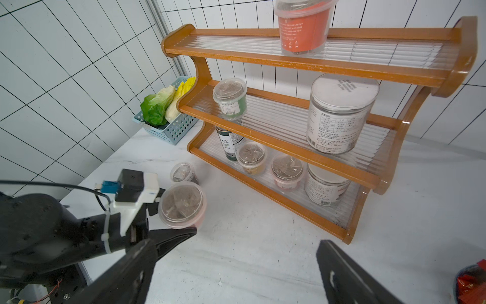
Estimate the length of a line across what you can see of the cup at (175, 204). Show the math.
Real span ≈ 7.9 cm
Edges: (158, 204), (206, 204)
Apparent span = 206 - 158 = 48 px
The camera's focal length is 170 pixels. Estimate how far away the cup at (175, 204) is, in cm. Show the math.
Depth = focal length * real span / apparent span = 170 * 7.9 / 48 = 28.0 cm
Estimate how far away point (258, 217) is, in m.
0.42
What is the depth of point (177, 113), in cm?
66.1
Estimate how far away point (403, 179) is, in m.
0.40
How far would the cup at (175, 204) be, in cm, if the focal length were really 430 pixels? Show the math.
Depth = focal length * real span / apparent span = 430 * 7.9 / 48 = 70.8 cm
